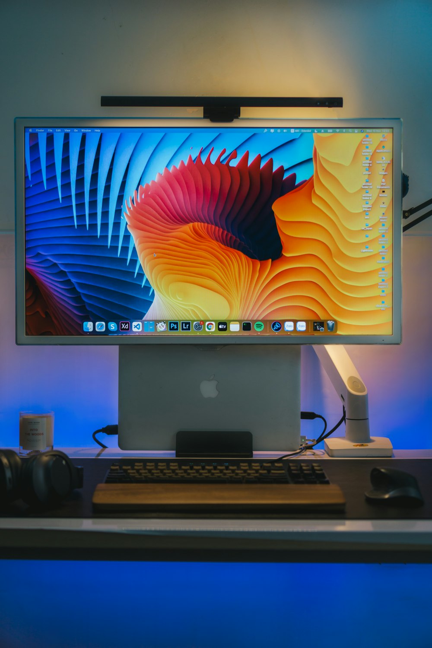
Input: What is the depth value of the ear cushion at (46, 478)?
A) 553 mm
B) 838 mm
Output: B
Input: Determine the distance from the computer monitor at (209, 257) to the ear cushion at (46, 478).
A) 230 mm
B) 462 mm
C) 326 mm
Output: B
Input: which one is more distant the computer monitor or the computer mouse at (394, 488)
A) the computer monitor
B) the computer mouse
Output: A
